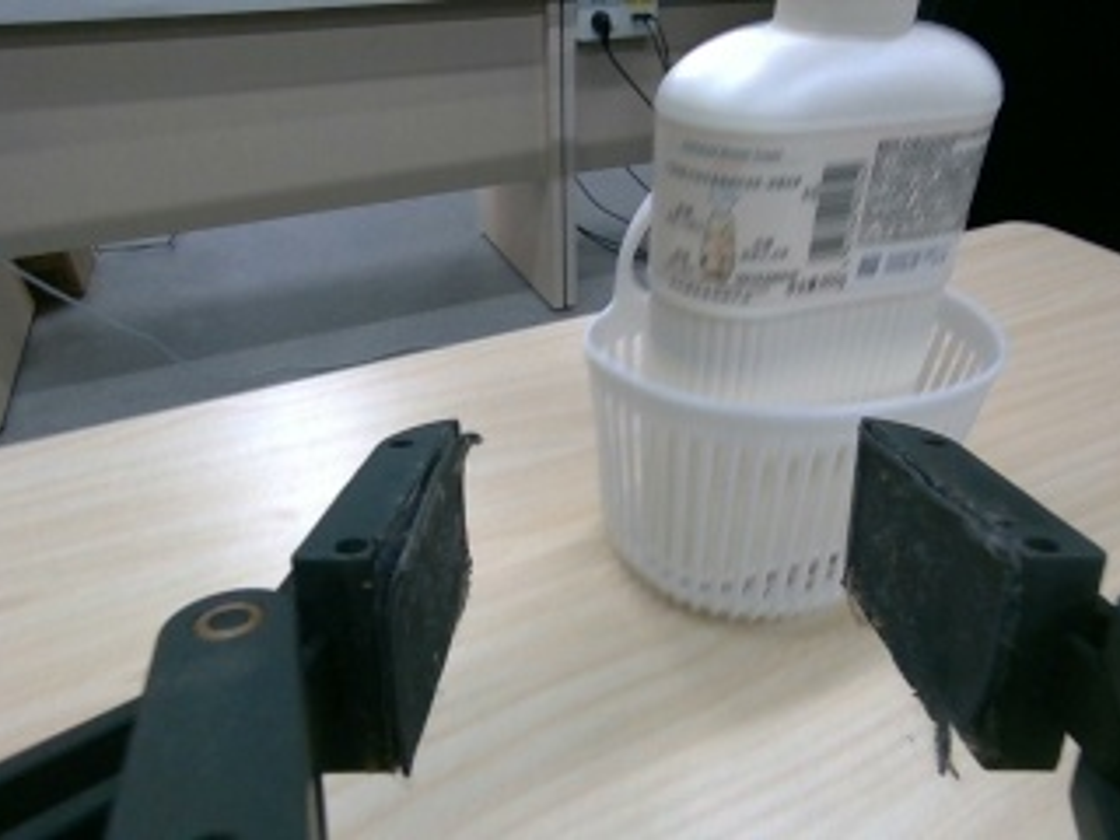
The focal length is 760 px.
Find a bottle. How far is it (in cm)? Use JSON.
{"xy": [827, 110], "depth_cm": 18.6}
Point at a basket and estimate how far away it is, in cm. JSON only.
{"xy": [726, 474], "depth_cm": 23.1}
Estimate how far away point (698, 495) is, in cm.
23.9
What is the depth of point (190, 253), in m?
2.01
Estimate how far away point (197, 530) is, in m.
0.31
